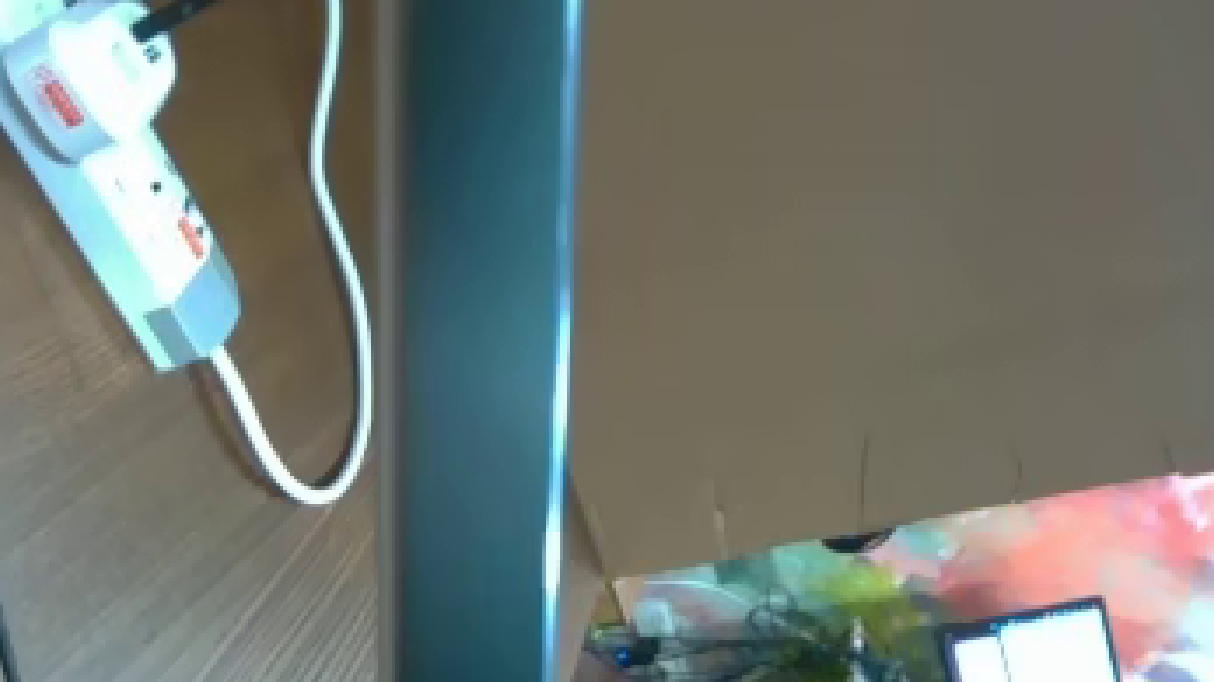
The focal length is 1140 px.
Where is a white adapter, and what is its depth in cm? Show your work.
Position in the image: (78, 82)
Opposite edges: (18, 153), (172, 56)
Apparent size = √((172 - 18)² + (153 - 56)²) = 182 px
Real size ≈ 7.1 cm
Distance from the camera = focal length · real size / apparent size = 1140 · 7.1 / 182 = 44.5 cm
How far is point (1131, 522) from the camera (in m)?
2.281
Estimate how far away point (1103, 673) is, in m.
2.268
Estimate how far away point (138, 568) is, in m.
0.457
